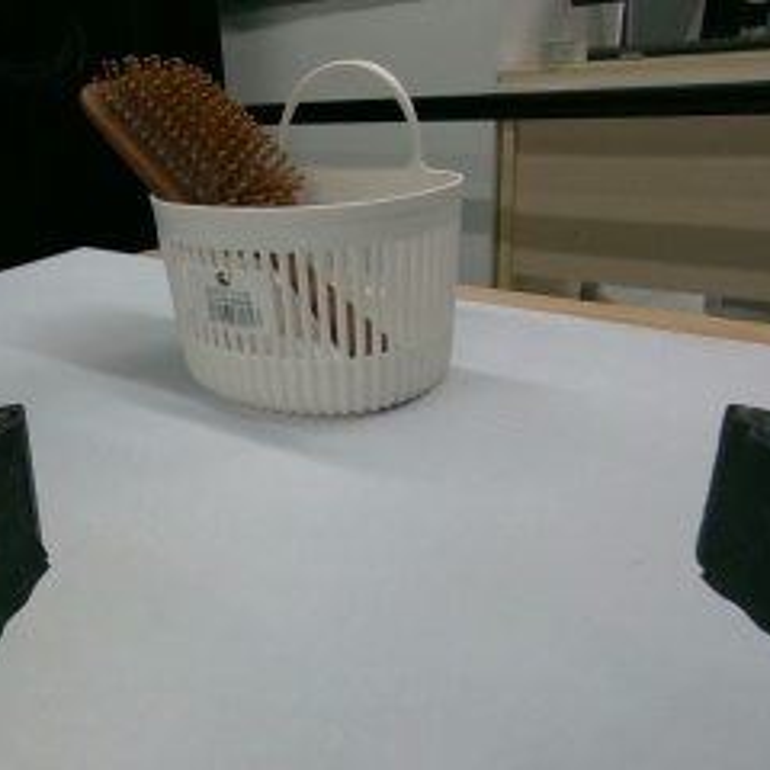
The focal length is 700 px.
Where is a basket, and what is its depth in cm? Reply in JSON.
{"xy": [312, 283], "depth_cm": 30.5}
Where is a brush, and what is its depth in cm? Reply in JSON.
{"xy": [184, 136], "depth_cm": 36.5}
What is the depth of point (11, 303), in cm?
56.1
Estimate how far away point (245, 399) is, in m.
0.35
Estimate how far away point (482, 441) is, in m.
0.31
